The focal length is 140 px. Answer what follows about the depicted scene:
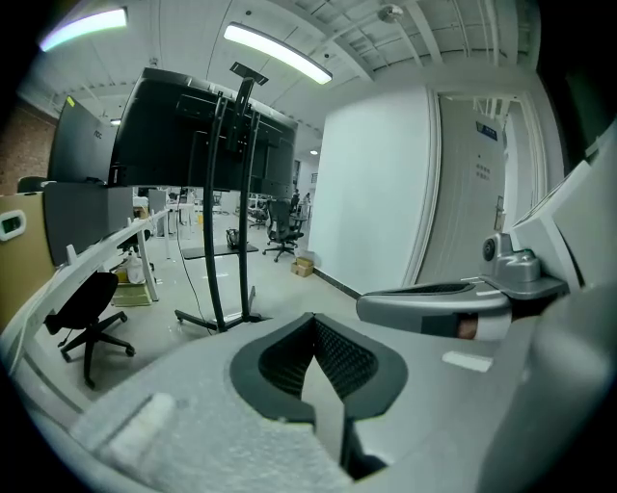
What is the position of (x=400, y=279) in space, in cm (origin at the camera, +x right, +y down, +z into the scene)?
(82.4, 33.8, 121.0)

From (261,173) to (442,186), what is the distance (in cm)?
142.9

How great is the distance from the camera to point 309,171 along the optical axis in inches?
165.77

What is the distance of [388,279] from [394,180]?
0.948 m

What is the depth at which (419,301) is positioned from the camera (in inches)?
2.70

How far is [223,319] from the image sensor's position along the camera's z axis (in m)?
0.785

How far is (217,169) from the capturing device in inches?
26.31

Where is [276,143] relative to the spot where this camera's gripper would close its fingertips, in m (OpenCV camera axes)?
(-0.247, -0.727, 0.749)

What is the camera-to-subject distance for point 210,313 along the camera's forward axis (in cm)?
101.9

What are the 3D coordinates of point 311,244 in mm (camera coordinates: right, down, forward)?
(4, 10, 2139)

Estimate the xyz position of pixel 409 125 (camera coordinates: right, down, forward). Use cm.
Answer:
(91.3, -110.6, 98.6)

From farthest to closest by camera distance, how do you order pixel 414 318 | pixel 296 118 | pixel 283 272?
pixel 296 118
pixel 283 272
pixel 414 318

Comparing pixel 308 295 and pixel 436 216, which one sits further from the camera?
pixel 308 295

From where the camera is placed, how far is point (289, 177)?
3.619 feet

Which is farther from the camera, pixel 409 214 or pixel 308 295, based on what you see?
pixel 308 295

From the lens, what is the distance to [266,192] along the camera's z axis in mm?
948

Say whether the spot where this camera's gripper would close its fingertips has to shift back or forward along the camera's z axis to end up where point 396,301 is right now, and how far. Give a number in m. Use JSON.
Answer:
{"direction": "back", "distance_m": 0.032}

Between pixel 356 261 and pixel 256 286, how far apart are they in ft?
3.810

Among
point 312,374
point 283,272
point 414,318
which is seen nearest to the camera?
point 414,318

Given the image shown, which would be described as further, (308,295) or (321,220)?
(321,220)

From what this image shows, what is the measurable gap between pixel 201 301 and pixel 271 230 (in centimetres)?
149.0

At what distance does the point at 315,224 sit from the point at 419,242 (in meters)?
1.330

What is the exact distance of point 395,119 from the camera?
106.6 centimetres

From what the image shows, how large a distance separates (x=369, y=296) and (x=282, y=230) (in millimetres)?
2289

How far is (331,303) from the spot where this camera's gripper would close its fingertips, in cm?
148.3

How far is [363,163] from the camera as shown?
4.641ft

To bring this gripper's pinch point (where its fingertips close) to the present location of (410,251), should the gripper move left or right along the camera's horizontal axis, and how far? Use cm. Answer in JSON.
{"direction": "right", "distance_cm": 85.7}
